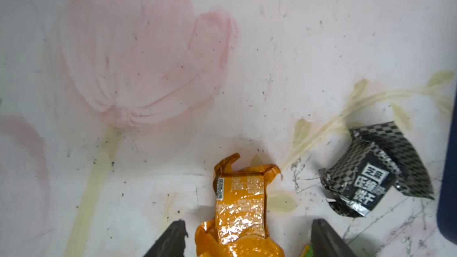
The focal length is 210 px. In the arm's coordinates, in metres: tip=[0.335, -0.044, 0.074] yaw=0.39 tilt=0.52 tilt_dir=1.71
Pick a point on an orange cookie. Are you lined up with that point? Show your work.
Orange cookie: at (241, 216)
Going straight down, the gripper lands at: (240, 200)
Error right in the image ≈ 0.001 m
Error up in the image ≈ -0.011 m
Image right, in the arm's axes = (cos(yaw), sin(yaw)) = (cos(0.39), sin(0.39)) = (0.925, 0.380)
Image up, in the arm's axes = (-sin(yaw), cos(yaw)) = (-0.380, 0.925)
Move = error right × image right + error up × image up = 0.001 × (0.925, 0.380) + (-0.011) × (-0.380, 0.925) = (0.005, -0.010) m
New position = tip + move = (0.335, -0.044) + (0.005, -0.010) = (0.340, -0.054) m
Length of the move = √(0.005² + (-0.010)²) = 0.011 m
Lined up (within 0.02 m)? 0.011 < 0.02, so yes
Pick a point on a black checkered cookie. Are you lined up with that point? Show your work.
Black checkered cookie: at (373, 178)
Going straight down, the gripper lands at: (240, 200)
Error right in the image ≈ 0.093 m
Error up in the image ≈ 0.010 m
Image right, in the arm's axes = (cos(yaw), sin(yaw)) = (cos(0.39), sin(0.39)) = (0.925, 0.380)
Image up, in the arm's axes = (-sin(yaw), cos(yaw)) = (-0.380, 0.925)
Move = error right × image right + error up × image up = 0.093 × (0.925, 0.380) + 0.010 × (-0.380, 0.925) = (0.082, 0.045) m
New position = tip + move = (0.335, -0.044) + (0.082, 0.045) = (0.417, 0.001) m
Length of the move = √(0.082² + 0.045²) = 0.094 m
Lined up (within 0.02 m)? 0.094 ≥ 0.02, so no
